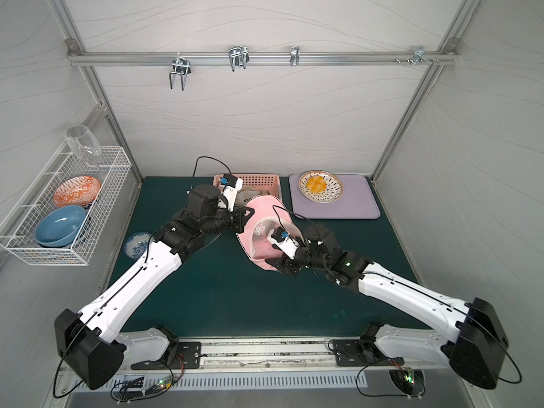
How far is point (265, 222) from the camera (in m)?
0.760
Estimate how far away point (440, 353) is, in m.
0.479
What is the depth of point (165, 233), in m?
0.514
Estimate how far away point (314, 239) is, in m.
0.587
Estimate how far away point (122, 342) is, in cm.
48.4
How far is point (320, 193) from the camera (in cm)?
116.1
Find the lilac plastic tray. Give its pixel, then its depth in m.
(358, 200), 1.135 m
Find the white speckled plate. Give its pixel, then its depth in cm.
(333, 192), 116.4 cm
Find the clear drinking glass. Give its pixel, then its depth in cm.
(91, 149), 69.8 cm
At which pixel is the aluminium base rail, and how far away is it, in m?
(224, 356), 0.760 m
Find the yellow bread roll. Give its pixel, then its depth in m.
(316, 184), 1.165 m
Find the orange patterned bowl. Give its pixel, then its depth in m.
(87, 188), 0.732 m
